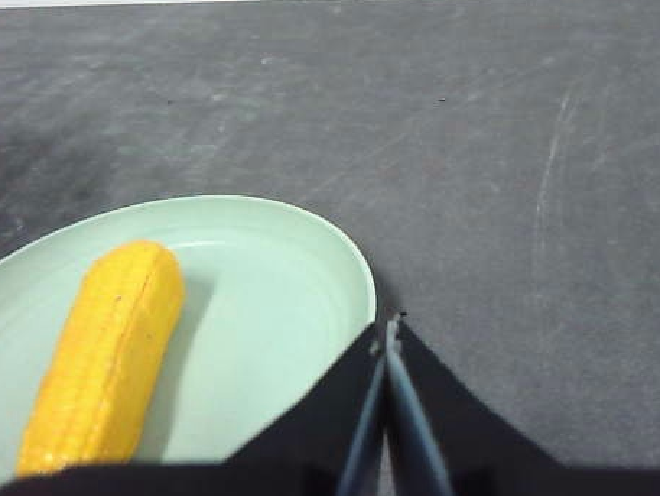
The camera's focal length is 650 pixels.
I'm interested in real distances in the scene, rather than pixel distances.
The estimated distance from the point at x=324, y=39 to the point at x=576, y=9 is 0.27 m.
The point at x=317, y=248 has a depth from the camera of 0.34 m.
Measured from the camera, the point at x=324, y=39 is 0.65 m away.
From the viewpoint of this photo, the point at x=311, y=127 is 0.49 m away.
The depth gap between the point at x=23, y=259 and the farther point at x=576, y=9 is 0.30 m.
